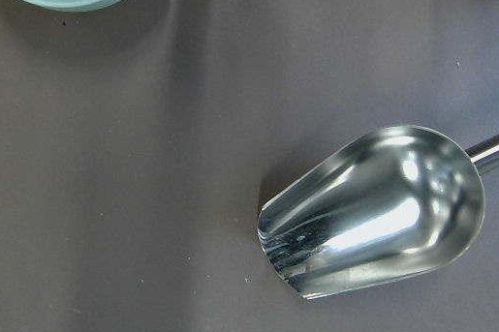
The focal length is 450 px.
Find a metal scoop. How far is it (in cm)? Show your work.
Location: (388, 210)
Endpoints: (381, 129), (419, 273)
Size in the image = √((419 - 381)² + (273 - 129)²) = 149 px
True size ≈ 9.8 cm
Distance = focal length × true size / size in the image = 450 × 9.8 / 149 = 29.6 cm
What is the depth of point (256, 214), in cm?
32.7
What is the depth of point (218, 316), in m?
0.320
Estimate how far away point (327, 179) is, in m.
0.306
